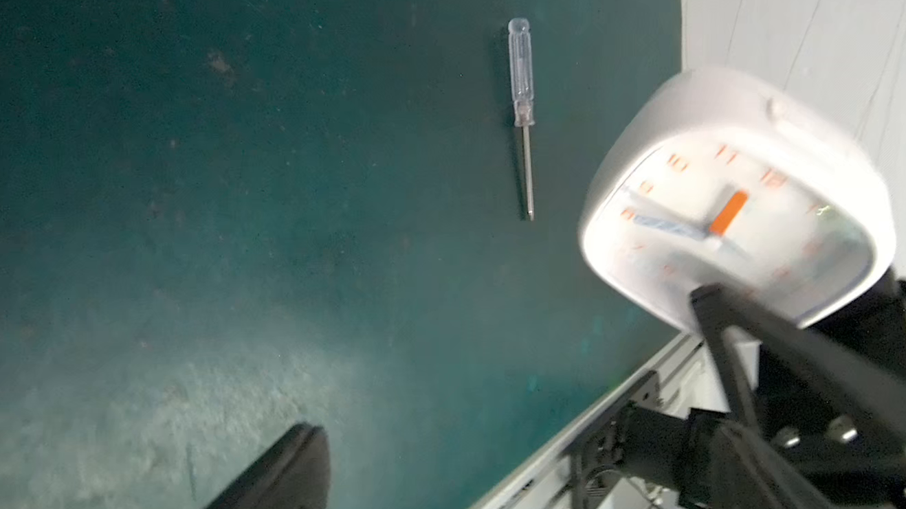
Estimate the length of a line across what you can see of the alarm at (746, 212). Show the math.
Real size ≈ 8.4 cm
Edge pixels: (673, 325), (812, 111)
Apparent size = sqrt((812 - 673)^2 + (325 - 111)^2) = 255 px
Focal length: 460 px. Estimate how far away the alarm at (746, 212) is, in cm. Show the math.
Distance = focal length * real size / apparent size = 460 * 8.4 / 255 = 15.2 cm
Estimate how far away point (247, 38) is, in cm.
19.7
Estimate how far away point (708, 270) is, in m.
0.16
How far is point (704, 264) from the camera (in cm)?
16.2
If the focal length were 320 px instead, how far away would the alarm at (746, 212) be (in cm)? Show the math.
Distance = focal length * real size / apparent size = 320 * 8.4 / 255 = 10.5 cm
